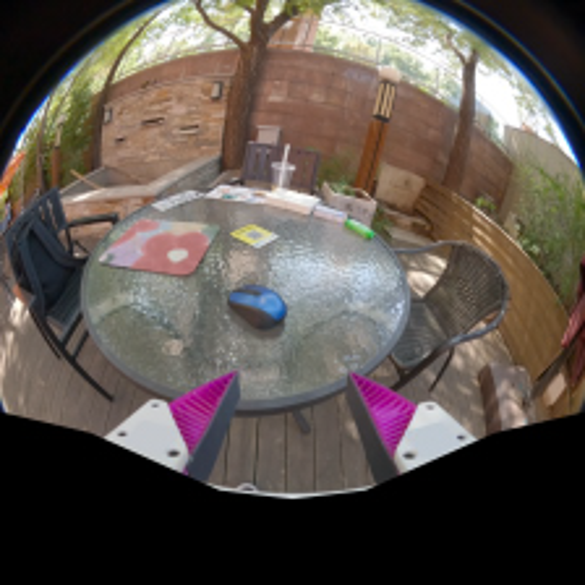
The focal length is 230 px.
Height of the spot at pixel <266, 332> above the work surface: 0.0 cm
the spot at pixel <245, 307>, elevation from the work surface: 2.2 cm
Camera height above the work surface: 26.0 cm
